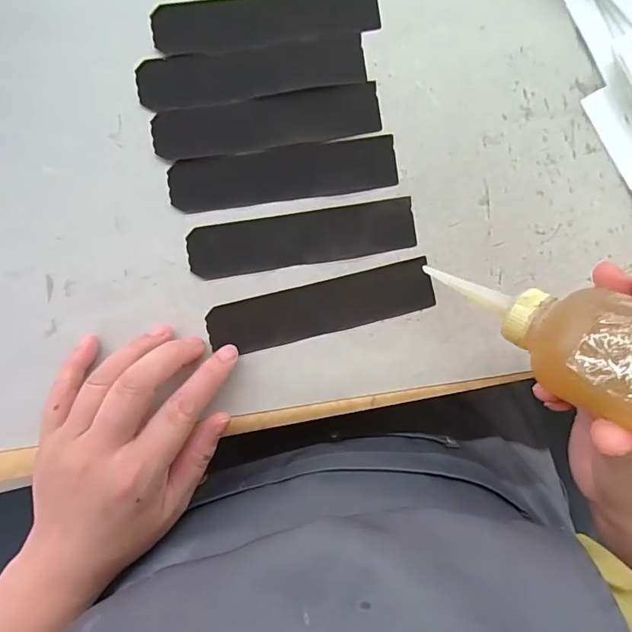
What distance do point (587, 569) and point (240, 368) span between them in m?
0.198

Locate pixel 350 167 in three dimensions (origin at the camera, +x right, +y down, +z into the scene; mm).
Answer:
(22, -94, 295)

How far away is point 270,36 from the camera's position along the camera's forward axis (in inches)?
11.49

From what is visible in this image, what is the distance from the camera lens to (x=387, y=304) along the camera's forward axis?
29.3cm

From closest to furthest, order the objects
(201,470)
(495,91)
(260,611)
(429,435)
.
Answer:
(260,611) < (201,470) < (495,91) < (429,435)

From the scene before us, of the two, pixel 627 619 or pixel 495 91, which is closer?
pixel 627 619

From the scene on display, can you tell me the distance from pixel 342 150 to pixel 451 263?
99 millimetres

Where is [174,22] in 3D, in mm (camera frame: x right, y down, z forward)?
(-88, -182, 290)

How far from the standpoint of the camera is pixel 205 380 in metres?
0.261

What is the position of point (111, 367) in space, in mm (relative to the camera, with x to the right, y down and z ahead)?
(-113, 28, 258)

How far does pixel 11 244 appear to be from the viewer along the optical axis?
0.925 ft

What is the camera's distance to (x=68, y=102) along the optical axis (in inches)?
11.30

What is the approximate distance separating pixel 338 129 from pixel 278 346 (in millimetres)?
142

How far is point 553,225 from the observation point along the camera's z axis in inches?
11.88

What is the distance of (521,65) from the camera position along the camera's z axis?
0.993ft

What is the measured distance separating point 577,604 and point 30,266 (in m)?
0.328

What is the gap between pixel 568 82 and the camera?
11.90 inches

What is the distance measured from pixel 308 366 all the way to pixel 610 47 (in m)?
0.281

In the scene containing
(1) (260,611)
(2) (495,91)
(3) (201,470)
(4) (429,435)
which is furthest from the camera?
(4) (429,435)

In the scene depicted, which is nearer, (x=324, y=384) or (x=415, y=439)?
(x=324, y=384)

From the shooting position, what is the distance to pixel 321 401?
0.952 feet

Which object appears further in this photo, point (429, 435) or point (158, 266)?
point (429, 435)

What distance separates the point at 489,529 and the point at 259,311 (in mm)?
170
